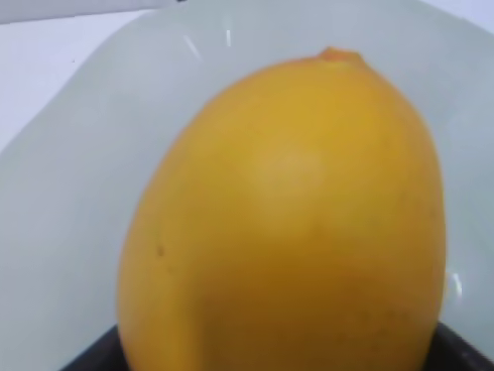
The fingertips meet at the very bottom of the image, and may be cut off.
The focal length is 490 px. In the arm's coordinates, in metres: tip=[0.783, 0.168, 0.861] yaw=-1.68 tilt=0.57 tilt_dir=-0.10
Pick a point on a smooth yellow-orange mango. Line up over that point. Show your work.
Smooth yellow-orange mango: at (282, 270)
Where the gripper would land: (279, 369)
Gap right in the picture: about -0.001 m
Gap up in the picture: about 0.018 m
Picture right, in the arm's axes = (cos(yaw), sin(yaw)) = (cos(-1.68), sin(-1.68)) = (-0.109, -0.994)
Picture up, in the arm's axes = (-sin(yaw), cos(yaw)) = (0.994, -0.109)
Move = gap right * picture right + gap up * picture up = -0.001 * (-0.109, -0.994) + 0.018 * (0.994, -0.109) = (0.018, -0.001) m
New position = tip + move = (0.783, 0.168) + (0.018, -0.001) = (0.801, 0.167) m
Distance to move = sqrt(0.018^2 + (-0.001)^2) = 0.018 m
Lined up before moving (within 0.02 m)? 0.018 < 0.02, so yes
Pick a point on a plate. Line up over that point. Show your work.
Plate: at (36, 230)
Where the gripper would land: (279, 369)
Gap right in the picture: about -0.083 m
Gap up in the picture: about 0.041 m
Picture right, in the arm's axes = (cos(yaw), sin(yaw)) = (cos(-1.68), sin(-1.68)) = (-0.109, -0.994)
Picture up, in the arm's axes = (-sin(yaw), cos(yaw)) = (0.994, -0.109)
Move = gap right * picture right + gap up * picture up = -0.083 * (-0.109, -0.994) + 0.041 * (0.994, -0.109) = (0.050, 0.078) m
New position = tip + move = (0.783, 0.168) + (0.050, 0.078) = (0.833, 0.246) m
Distance to move = sqrt(0.050^2 + 0.078^2) = 0.093 m
Lined up before moving (within 0.02 m)? 0.093 >= 0.02, so no
